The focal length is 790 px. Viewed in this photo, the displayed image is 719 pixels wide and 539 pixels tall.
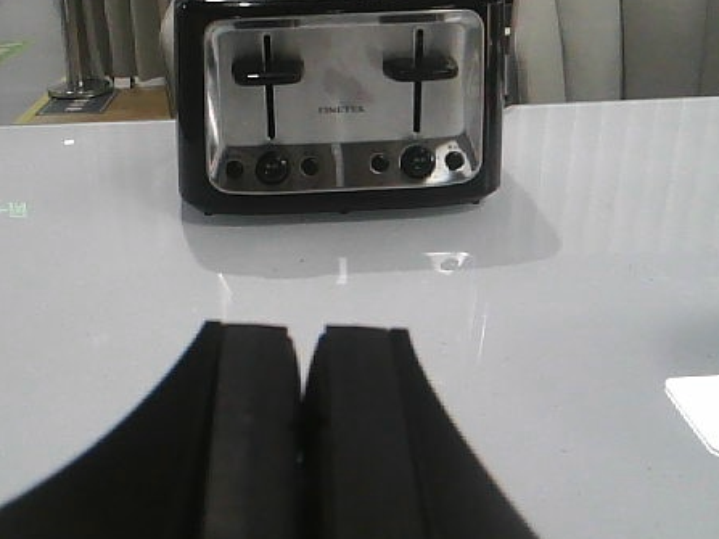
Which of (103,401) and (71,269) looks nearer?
(103,401)

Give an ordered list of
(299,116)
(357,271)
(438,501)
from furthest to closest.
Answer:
(299,116)
(357,271)
(438,501)

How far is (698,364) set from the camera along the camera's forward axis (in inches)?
18.29

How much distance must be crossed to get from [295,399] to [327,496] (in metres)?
0.020

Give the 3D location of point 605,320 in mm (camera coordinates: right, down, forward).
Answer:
(152, 31, 506)

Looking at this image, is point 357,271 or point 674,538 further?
point 357,271

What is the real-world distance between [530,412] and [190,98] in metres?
0.342

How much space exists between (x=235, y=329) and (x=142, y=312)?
415 mm

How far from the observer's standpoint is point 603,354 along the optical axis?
1.553ft

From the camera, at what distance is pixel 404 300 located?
528 millimetres

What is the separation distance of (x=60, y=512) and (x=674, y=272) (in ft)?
1.808

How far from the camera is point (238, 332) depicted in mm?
115

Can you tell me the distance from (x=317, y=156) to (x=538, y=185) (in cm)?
21.6

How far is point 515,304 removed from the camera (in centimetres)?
52.2

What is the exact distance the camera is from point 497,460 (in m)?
0.392

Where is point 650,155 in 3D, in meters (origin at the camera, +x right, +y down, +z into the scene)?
(0.282, -0.112, 0.784)

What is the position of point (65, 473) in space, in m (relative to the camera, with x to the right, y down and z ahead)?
(-0.028, 0.020, 0.077)

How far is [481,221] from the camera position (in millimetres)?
643

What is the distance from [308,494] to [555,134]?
812 mm

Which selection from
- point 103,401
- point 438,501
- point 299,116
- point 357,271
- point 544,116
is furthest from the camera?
point 544,116

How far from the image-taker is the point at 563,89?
135.3 centimetres

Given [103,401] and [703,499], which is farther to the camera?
[103,401]

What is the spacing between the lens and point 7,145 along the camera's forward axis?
0.825 m
